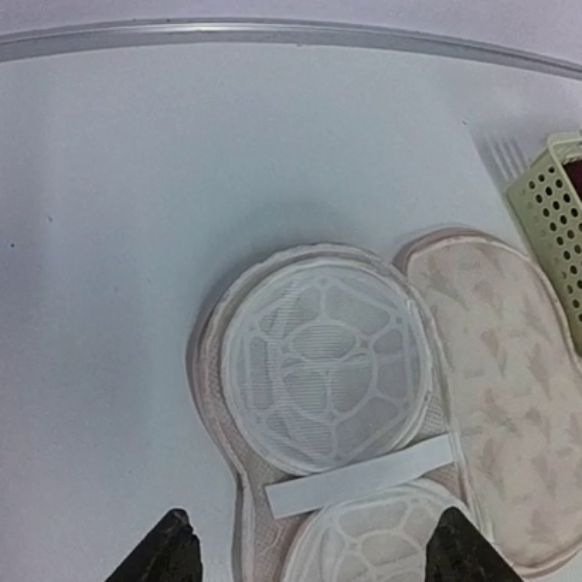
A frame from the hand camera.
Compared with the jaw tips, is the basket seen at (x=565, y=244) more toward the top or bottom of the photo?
Top
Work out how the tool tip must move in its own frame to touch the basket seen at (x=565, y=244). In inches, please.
Right 8.9 in; down 2.0 in; forward 12.6 in
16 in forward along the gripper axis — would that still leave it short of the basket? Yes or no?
No
